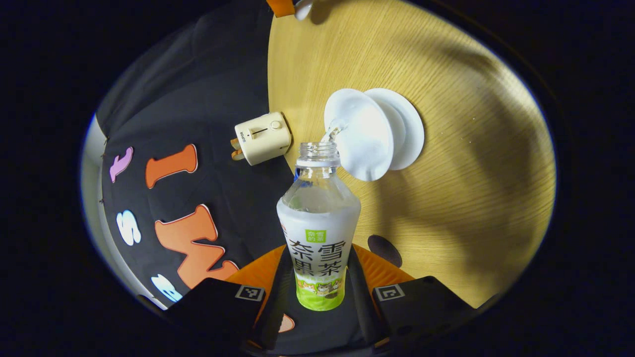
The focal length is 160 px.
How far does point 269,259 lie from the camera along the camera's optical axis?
113 mm

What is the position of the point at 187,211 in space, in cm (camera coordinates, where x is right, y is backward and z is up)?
(-53.7, -47.3, -13.7)

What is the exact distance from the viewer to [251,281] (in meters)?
0.080

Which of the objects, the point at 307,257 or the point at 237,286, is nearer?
the point at 237,286

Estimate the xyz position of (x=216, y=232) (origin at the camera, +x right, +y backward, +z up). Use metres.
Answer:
(-0.389, -0.486, -0.218)

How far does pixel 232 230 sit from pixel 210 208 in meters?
0.139

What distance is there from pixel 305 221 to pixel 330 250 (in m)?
0.032

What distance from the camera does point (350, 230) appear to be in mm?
101

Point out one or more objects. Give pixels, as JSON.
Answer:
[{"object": "teacup", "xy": [359, 133]}, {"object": "water bottle", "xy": [318, 223]}]

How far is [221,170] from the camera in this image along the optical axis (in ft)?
1.977

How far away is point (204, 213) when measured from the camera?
0.500 m

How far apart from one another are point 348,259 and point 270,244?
495 mm

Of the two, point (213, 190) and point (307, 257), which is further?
point (213, 190)

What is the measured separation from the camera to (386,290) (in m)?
0.063

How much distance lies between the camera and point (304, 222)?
89mm

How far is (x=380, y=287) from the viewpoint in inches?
2.67

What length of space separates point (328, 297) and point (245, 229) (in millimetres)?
502

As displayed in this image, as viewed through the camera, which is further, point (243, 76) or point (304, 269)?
point (243, 76)
